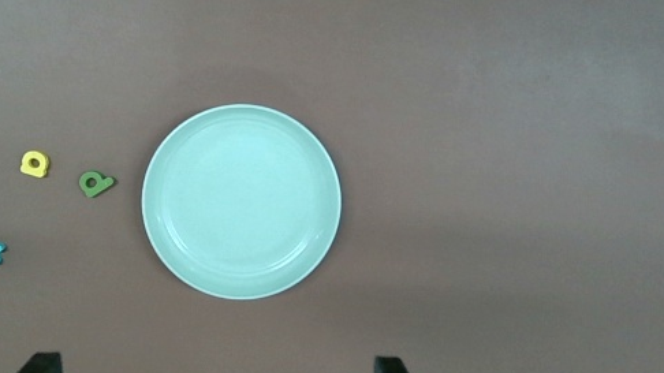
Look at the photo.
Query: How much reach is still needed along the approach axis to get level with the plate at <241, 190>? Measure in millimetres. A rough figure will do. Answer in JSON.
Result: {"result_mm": 388}
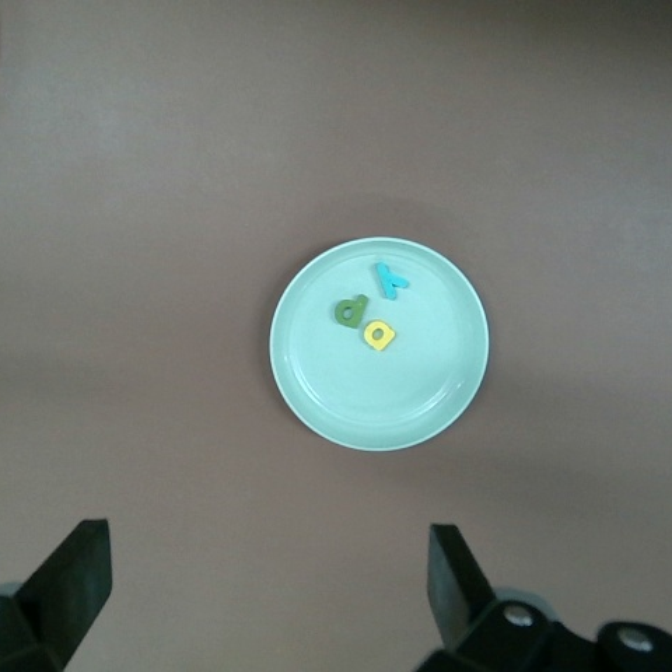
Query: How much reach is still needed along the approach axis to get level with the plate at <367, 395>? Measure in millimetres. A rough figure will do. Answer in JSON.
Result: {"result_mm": 360}
